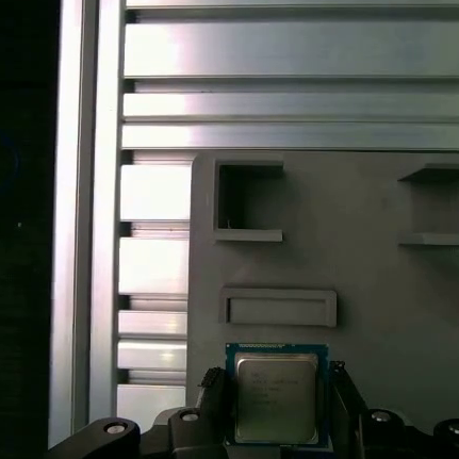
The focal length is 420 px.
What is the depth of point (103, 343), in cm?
22.9
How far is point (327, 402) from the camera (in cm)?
14.5
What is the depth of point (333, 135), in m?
0.229
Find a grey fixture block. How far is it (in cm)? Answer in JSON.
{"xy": [281, 307], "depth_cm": 20.9}
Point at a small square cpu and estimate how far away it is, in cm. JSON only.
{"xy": [279, 378], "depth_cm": 14.4}
